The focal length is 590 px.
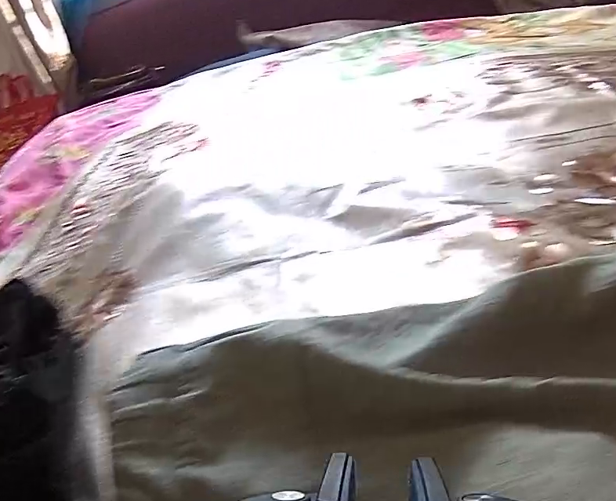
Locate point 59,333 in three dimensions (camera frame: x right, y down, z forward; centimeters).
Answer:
(-16.8, 5.1, 36.5)

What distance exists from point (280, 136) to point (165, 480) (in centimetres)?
46.3

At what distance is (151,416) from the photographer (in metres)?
0.279

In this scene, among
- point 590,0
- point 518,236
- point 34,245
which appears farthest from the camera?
point 590,0

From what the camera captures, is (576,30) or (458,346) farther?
(576,30)

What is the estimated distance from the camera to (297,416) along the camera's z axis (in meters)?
0.253

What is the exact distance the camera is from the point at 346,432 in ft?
0.799

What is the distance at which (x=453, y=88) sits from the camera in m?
0.713

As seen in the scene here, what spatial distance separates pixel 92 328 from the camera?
1.296 feet

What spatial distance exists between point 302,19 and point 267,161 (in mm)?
1638

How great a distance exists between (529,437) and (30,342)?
0.286 meters

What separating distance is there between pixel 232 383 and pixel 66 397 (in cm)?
11.7

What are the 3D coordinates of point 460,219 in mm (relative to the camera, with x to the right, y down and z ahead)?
(103, -22, 388)

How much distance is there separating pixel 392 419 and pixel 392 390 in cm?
1.3

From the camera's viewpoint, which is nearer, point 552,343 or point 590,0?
point 552,343

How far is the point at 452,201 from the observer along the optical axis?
42.0 cm

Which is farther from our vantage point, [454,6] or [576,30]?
[454,6]

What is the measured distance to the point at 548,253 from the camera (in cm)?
32.9

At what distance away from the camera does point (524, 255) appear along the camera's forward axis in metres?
0.332

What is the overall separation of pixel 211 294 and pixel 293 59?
0.851 m

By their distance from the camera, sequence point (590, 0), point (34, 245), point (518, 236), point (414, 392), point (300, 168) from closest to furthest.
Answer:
point (414, 392) → point (518, 236) → point (300, 168) → point (34, 245) → point (590, 0)

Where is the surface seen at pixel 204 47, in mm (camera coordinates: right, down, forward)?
(-389, -747, 2035)

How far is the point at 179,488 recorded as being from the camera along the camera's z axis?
0.796 feet
